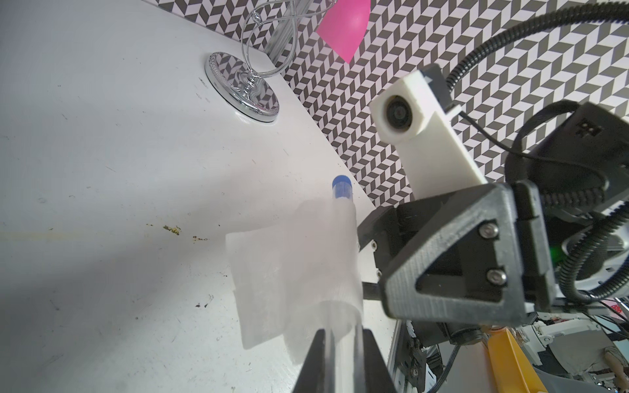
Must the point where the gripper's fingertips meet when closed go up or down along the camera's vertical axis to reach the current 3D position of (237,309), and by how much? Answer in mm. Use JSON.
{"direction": "down", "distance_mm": 50}

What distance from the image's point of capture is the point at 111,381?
15.1 cm

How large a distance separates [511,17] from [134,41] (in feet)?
2.288

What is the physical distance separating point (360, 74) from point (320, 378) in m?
0.691

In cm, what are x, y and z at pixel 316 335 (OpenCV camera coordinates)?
(-0.6, 4.6, 8.6)

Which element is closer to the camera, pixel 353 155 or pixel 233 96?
pixel 233 96

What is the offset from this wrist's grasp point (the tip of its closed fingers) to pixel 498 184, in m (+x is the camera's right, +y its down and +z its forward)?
(0.082, -0.062, 0.013)

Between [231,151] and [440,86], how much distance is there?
30.7 cm

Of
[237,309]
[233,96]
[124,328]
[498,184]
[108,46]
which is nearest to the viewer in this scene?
[498,184]

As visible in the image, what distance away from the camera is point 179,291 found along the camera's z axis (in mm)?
204

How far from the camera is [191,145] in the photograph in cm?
29.6

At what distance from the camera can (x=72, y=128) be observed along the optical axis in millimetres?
210

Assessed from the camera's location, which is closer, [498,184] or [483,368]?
[498,184]

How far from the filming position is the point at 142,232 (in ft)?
0.678

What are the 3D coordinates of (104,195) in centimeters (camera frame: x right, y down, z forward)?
(-20.8, -1.2, 20.0)

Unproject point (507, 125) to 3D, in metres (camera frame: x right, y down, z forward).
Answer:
(0.418, -0.189, 0.525)

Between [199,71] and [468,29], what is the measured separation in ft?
1.897

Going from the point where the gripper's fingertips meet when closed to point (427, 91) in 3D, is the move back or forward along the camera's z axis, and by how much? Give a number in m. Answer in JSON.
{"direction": "forward", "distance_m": 0.036}

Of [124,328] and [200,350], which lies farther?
[200,350]

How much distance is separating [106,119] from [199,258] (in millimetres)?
173

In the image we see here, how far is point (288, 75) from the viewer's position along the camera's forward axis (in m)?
0.695

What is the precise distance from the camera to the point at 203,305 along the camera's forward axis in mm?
212

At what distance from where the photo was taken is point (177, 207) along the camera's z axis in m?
0.241

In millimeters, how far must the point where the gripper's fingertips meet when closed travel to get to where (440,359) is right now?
486

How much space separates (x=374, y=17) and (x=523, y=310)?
68.5cm

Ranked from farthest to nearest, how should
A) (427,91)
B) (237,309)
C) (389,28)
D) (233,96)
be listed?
(389,28)
(233,96)
(237,309)
(427,91)

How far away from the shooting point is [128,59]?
0.294 m
